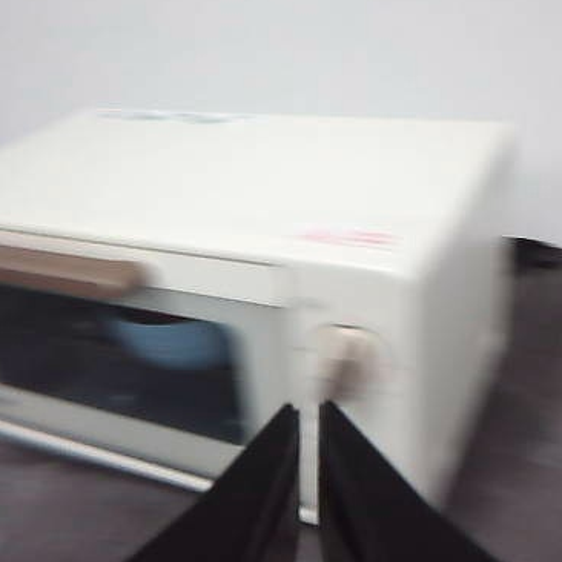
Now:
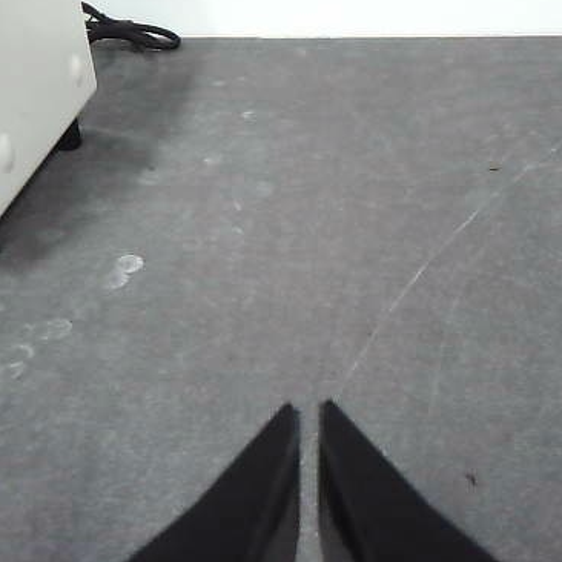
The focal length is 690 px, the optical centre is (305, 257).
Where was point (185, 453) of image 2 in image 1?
out of view
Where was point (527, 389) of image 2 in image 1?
out of view
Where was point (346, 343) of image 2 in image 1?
out of view
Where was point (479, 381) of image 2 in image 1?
out of view
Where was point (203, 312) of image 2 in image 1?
out of view
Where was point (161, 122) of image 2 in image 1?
[556, 374]
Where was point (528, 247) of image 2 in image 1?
out of view
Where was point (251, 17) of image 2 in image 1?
out of view
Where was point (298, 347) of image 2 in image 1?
out of view
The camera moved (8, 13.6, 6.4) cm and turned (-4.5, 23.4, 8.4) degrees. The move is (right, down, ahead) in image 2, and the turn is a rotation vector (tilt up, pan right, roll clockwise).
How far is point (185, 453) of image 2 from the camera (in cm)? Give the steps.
Same point in image 1: out of view, so can't triangulate
Depth by eye ≈ 26.2 cm
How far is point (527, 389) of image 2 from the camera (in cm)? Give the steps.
Same point in image 1: out of view, so can't triangulate
Depth by eye ≈ 28.8 cm
